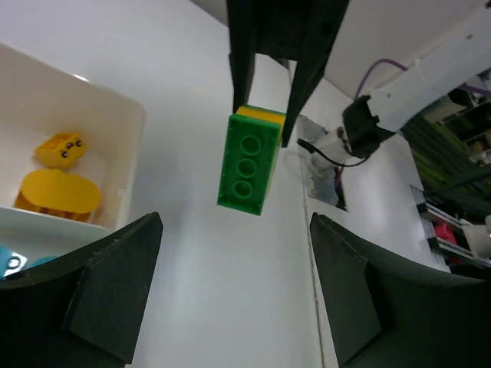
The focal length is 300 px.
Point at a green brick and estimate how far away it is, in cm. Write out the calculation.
Pixel: (253, 138)
Opposite edges: (223, 160), (271, 169)
Apparent span = √((271 - 223)² + (169 - 160)²) = 49 px
True span ≈ 3.1 cm
Depth = focal length · true span / apparent span = 300 · 3.1 / 49 = 19.0 cm
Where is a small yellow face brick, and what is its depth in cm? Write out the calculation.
Pixel: (64, 149)
Opposite edges: (44, 164), (80, 137)
Apparent span = √((80 - 44)² + (164 - 137)²) = 45 px
True span ≈ 4.2 cm
Depth = focal length · true span / apparent span = 300 · 4.2 / 45 = 28.0 cm
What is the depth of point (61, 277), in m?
0.076
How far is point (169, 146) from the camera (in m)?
0.409
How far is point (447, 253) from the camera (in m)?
0.870
